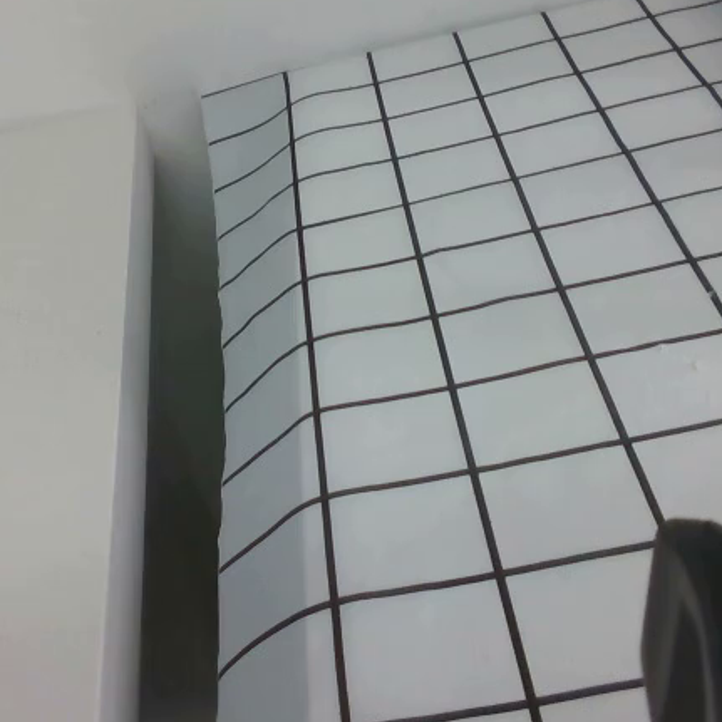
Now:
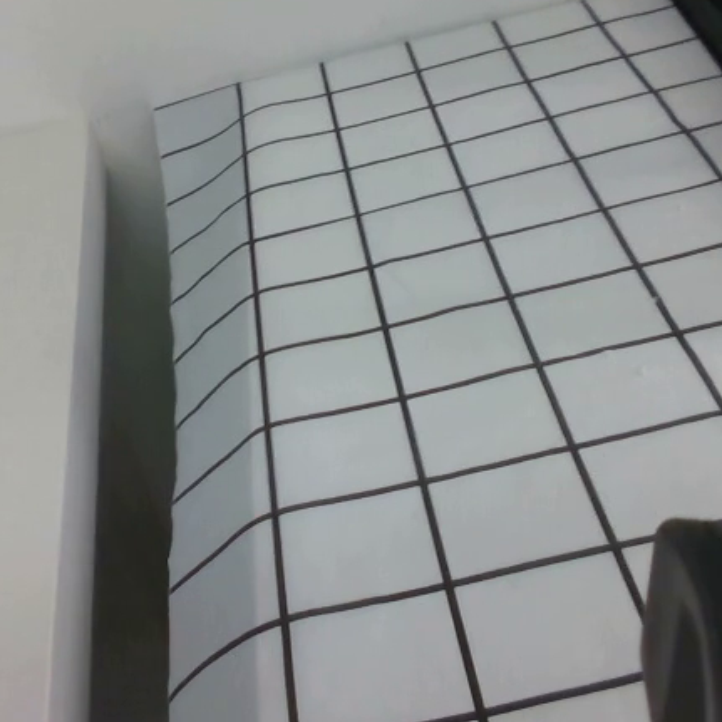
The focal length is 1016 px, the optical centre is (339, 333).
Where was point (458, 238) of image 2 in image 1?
[507, 229]
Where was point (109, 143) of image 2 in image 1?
[157, 129]
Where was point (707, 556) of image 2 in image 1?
on the gripper
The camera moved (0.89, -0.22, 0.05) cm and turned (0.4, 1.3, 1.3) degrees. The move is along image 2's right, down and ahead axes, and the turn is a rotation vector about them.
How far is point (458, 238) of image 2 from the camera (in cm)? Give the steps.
In image 1: (507, 229)
Lens distortion: small
Corrected for the turn = (507, 229) rotated by (-0.4, -1.3, -1.3) degrees = (481, 233)
Parallax in x = 481 - 458 = 23 px
Pixels from centre = 481 - 339 = 142 px
Depth = (focal length × move right - pixels from centre × move ahead) / parallax = (1016 × 0.89 - 142 × 0.05) / 23 = (904.24 - 7.1) / 23 = 897.14 / 23 = 39.0 cm
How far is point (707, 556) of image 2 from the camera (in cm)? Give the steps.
In image 1: it moves with the camera, so can't triangulate
Depth ≈ 10.1 cm
